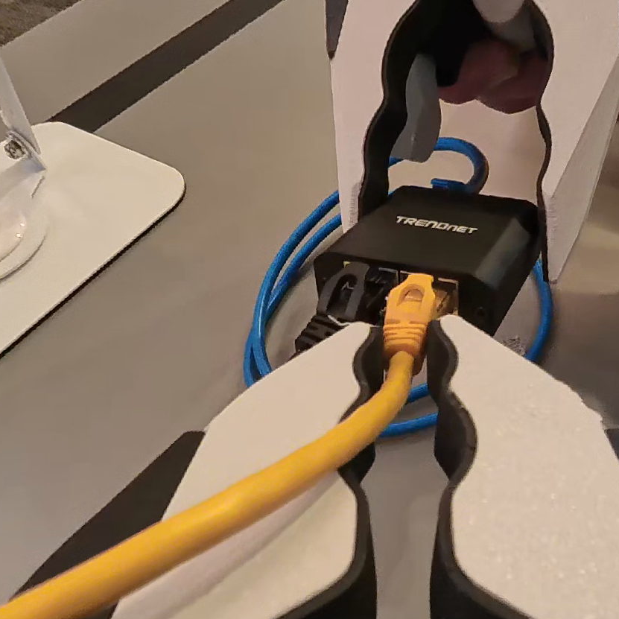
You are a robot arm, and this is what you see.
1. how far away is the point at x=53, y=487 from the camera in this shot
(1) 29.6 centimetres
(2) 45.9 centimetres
1
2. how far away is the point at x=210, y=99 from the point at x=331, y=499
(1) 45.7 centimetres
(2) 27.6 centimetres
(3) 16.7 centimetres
1
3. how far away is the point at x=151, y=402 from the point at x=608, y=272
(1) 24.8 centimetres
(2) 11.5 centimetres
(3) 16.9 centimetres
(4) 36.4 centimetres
1
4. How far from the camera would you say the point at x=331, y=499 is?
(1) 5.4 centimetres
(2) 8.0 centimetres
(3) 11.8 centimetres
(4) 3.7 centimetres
2
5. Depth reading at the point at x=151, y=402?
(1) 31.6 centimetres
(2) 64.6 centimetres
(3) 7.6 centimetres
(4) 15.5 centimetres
1
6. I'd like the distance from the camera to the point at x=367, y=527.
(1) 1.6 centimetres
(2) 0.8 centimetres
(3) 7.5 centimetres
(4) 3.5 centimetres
3
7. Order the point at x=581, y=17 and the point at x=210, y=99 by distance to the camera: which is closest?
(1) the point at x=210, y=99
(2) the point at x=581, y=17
2
